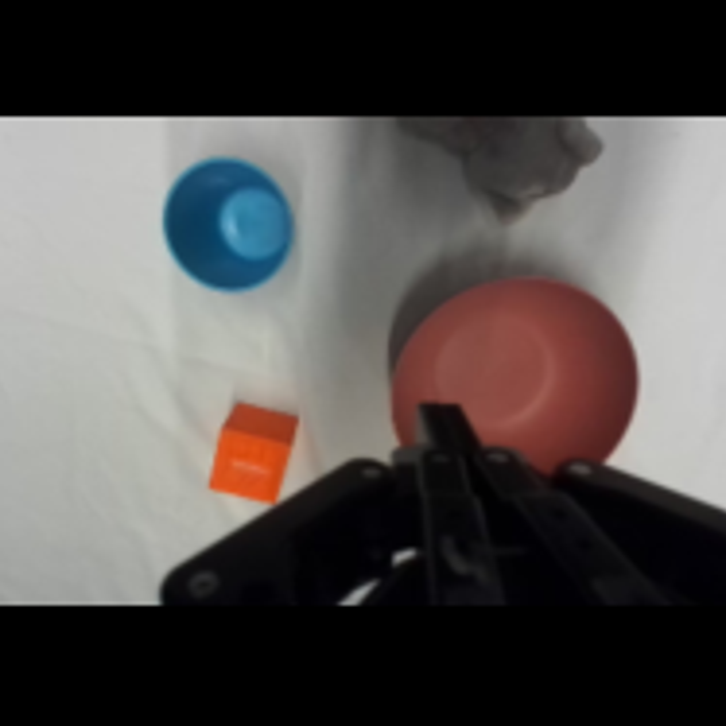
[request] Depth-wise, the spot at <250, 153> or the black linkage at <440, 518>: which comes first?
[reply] The black linkage at <440, 518>.
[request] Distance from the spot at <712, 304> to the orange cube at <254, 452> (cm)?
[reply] 38.0 centimetres.
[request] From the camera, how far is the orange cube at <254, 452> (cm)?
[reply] 36.0 centimetres.
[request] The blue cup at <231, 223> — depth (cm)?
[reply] 35.7 centimetres.
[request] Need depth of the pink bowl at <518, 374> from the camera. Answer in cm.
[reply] 38.9 centimetres.
